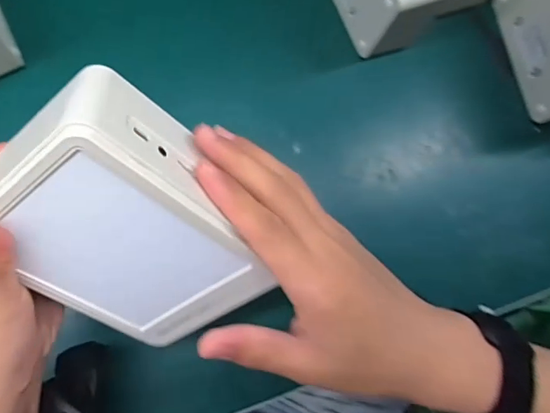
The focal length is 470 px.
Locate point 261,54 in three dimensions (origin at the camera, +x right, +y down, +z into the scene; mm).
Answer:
(-17, -174, 512)

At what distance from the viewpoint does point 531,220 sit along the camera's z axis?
431 mm

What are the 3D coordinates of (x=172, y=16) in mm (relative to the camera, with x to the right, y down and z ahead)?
(-122, -226, 515)

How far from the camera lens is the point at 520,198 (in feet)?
1.40

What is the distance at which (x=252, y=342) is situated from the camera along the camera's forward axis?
22.9cm

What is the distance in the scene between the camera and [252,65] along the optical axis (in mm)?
517

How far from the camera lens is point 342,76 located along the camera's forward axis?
474 mm

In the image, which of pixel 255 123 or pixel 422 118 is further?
pixel 255 123

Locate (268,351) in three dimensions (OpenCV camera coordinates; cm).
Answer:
(-0.5, 6.5, 23.2)

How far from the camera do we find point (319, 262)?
0.23 m

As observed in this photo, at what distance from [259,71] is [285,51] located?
0.04 metres

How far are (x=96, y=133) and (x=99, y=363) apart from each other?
202 millimetres

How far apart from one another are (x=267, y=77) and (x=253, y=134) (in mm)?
67

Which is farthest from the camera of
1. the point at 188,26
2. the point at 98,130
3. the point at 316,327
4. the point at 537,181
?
the point at 188,26

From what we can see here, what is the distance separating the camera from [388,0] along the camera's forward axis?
1.188 ft

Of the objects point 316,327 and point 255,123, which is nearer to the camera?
point 316,327

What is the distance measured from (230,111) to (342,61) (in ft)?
0.46

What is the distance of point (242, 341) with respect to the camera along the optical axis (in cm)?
22.7

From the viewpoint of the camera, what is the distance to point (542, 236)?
1.435 ft

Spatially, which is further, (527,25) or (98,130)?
(527,25)

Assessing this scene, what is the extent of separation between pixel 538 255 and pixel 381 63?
214 mm

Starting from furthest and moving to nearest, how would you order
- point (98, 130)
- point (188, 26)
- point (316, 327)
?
point (188, 26)
point (316, 327)
point (98, 130)

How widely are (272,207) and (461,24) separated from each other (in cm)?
35.1
